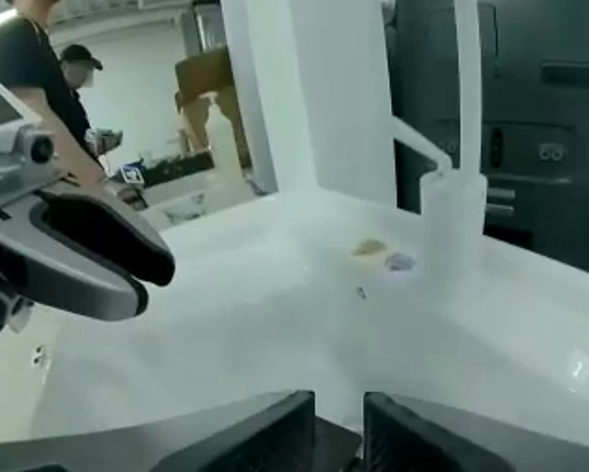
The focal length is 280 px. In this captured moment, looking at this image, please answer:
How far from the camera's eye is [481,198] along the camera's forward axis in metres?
0.194

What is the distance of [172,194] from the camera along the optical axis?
95.8 cm

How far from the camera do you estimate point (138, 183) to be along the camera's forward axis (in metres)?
0.859

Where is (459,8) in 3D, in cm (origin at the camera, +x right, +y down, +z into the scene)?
(10.2, -15.4, 14.1)

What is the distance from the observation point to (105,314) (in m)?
0.127

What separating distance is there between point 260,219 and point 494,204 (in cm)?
53.1

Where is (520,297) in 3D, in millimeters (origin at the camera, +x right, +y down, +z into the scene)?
(199, 53, 197)

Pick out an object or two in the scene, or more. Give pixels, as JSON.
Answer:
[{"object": "bottle", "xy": [330, 465]}]

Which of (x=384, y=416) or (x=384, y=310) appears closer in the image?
(x=384, y=416)

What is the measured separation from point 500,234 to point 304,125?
1.699ft

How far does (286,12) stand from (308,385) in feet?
2.136

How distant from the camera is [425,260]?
0.785 feet

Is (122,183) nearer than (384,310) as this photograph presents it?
No

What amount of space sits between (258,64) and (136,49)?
11.982 ft

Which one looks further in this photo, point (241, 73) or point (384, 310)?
point (241, 73)

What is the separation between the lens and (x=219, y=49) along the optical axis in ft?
4.586

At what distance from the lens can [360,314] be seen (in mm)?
340

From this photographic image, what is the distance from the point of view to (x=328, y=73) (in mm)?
544
